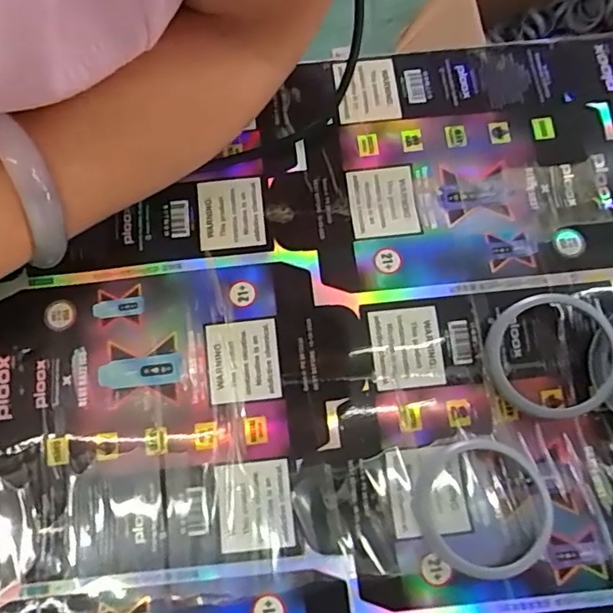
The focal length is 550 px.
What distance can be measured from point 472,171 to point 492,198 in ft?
0.060

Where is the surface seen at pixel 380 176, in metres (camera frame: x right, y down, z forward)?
(0.039, -0.069, 0.297)

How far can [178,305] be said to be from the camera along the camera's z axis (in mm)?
277

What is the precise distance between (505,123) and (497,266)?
0.083 m

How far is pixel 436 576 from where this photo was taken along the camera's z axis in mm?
243

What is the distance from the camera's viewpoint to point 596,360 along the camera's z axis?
0.267 meters

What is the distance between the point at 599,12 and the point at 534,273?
45.55 inches

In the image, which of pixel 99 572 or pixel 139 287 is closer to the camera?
pixel 99 572

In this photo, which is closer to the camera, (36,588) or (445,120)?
(36,588)

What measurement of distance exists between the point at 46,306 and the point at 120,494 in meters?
0.103

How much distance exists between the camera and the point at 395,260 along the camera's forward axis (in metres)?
0.280

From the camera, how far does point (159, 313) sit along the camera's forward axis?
10.88 inches

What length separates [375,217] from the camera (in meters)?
0.291

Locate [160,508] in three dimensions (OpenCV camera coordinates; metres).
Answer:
(-0.068, 0.094, 0.254)

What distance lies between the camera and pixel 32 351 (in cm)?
27.4

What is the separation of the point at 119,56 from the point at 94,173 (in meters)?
0.060

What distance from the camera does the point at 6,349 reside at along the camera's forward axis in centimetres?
27.4

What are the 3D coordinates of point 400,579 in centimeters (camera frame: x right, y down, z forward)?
(4.1, 12.1, 24.3)

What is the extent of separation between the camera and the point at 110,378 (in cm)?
27.1

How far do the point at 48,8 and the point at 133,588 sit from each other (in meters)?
0.230

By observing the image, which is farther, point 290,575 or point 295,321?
point 295,321
